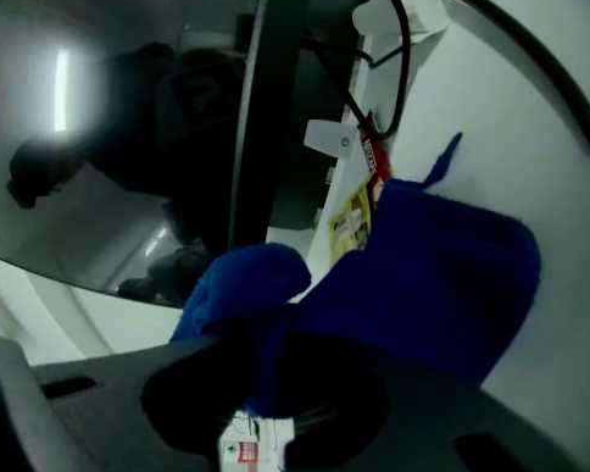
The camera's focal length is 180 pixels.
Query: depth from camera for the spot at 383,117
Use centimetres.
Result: 16.2 centimetres
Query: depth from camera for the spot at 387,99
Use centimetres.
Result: 15.4 centimetres
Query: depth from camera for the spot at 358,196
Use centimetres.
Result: 20.3 centimetres
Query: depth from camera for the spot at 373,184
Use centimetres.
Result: 17.6 centimetres
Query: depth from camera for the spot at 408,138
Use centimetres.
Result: 13.5 centimetres
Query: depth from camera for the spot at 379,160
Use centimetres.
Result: 16.7 centimetres
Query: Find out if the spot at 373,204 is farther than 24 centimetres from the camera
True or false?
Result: false
